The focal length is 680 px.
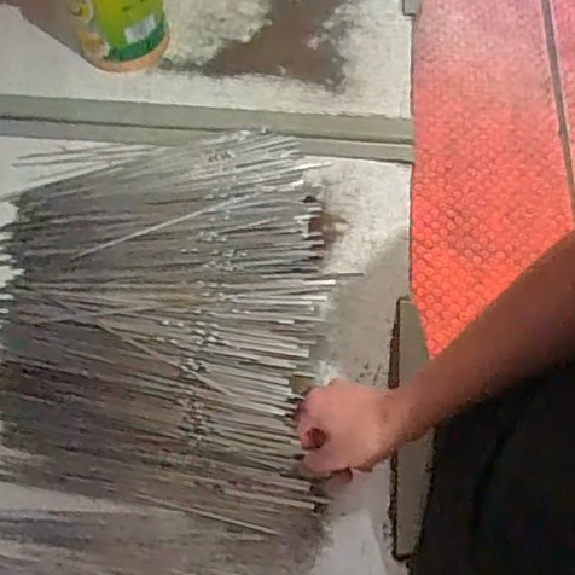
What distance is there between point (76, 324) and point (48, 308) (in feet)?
0.126

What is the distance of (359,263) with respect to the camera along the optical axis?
0.793m

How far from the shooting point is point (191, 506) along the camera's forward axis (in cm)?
66.7

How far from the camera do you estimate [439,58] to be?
78.83 inches

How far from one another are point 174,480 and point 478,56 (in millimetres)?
1723

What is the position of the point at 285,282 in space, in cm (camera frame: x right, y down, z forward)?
(-0.2, -0.6, 77.5)

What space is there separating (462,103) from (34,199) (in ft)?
4.674

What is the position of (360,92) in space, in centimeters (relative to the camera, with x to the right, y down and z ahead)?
(9.9, -26.4, 91.1)

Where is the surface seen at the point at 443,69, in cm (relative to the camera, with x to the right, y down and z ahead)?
(45.9, -64.0, 198.1)

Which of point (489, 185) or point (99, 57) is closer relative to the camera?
point (99, 57)

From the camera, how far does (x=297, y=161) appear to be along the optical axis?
0.857 meters

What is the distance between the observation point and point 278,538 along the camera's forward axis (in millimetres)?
658

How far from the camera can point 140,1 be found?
33.06 inches

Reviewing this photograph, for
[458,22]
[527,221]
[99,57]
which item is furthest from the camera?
[458,22]

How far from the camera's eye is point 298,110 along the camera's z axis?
902 mm

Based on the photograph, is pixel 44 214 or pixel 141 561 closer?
pixel 141 561

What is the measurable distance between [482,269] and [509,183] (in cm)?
27.1

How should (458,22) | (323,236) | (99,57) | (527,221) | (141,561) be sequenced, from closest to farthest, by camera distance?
(141,561) < (323,236) < (99,57) < (527,221) < (458,22)

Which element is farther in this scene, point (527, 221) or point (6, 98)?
point (527, 221)

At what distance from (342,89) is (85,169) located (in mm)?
359

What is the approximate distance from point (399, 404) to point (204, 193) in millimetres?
379

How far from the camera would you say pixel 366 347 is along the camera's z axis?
0.754 m

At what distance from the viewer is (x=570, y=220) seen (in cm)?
178.9
